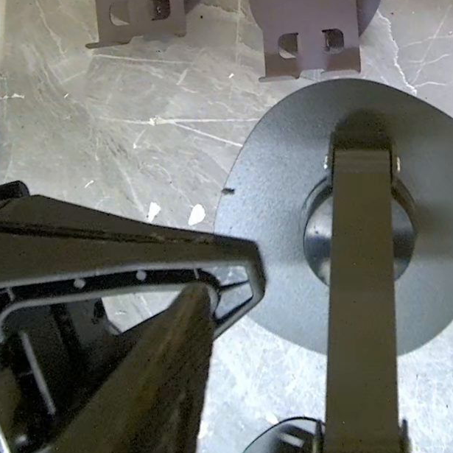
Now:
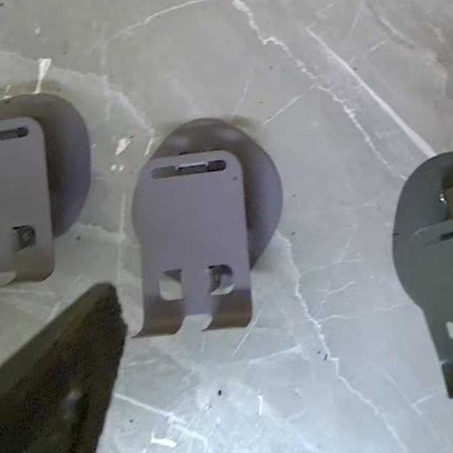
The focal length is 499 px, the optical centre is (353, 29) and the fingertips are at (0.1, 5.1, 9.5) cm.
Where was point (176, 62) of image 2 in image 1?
out of view
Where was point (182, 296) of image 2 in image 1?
[299, 55]
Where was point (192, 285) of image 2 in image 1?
[307, 46]
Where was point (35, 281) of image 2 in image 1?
[171, 41]
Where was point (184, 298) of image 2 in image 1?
[300, 57]
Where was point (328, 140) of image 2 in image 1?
out of view
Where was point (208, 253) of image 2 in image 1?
[322, 19]
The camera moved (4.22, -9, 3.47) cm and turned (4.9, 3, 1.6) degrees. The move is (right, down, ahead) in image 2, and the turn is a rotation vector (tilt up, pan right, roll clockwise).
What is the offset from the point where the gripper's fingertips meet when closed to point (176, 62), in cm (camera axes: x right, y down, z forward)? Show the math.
Match in image 1: out of view, so can't triangulate
Depth: about 30.0 cm
Right of the camera = (x - centre x) * depth / focal length = (176 - 353) * 30.0 / 499 = -10.6 cm
Down from the camera = (y - centre y) * depth / focal length = (62 - 29) * 30.0 / 499 = 2.0 cm
Offset = (right, down, depth) - fingertips = (-10.6, 2.0, 30.0) - (0.1, 5.1, 9.5) = (-10.7, -3.1, 20.5) cm
Between the fingers? no
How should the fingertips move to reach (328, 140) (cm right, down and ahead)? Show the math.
Match in image 1: out of view, so can't triangulate
Depth: about 28.6 cm
Right of the camera: about -1.5 cm
Down from the camera: about 5.9 cm
Offset = (right, down, depth) - fingertips = (-1.5, 5.9, 28.6) - (0.1, 5.1, 9.5) = (-1.6, 0.8, 19.1) cm
Between the fingers? no
